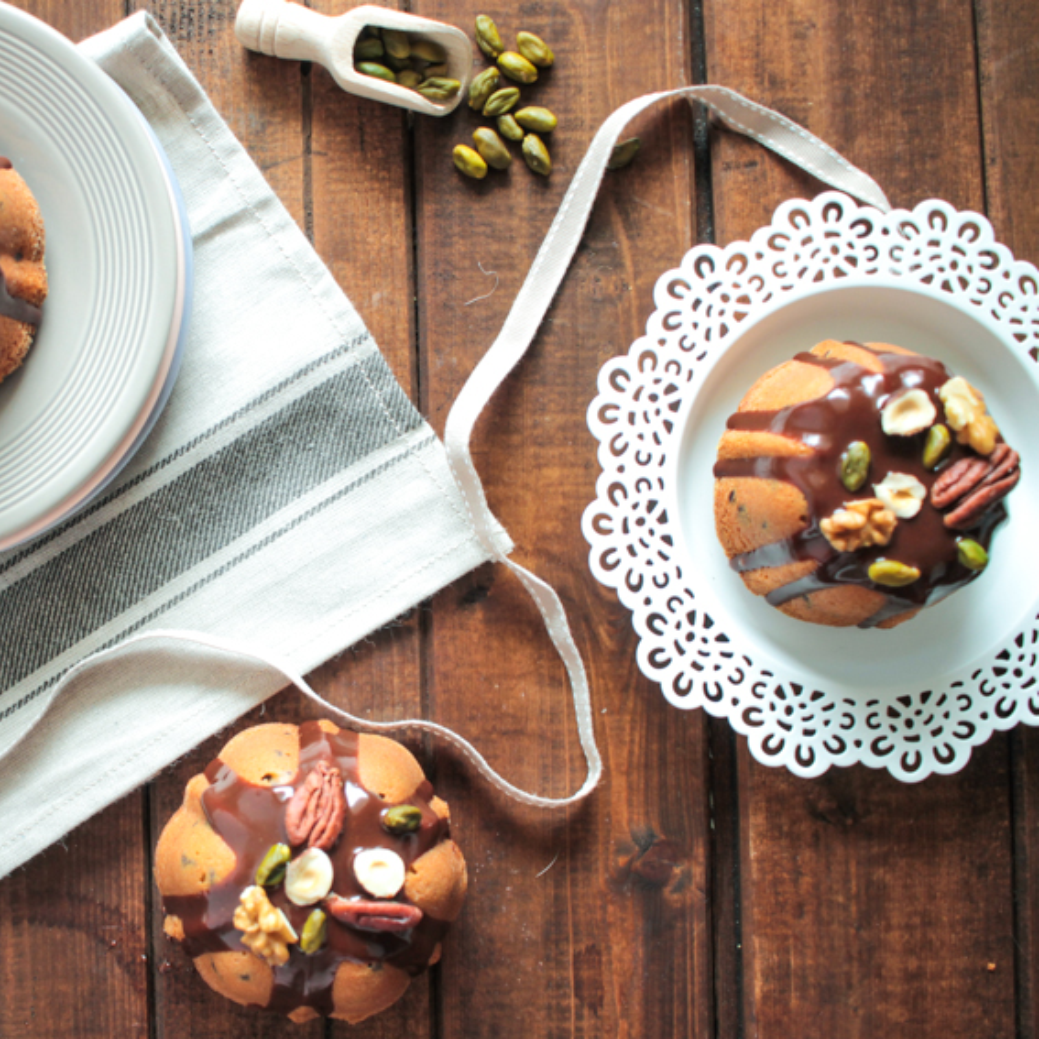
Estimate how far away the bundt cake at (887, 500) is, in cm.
75.2
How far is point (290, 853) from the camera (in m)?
0.767
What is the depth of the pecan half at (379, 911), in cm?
75.3
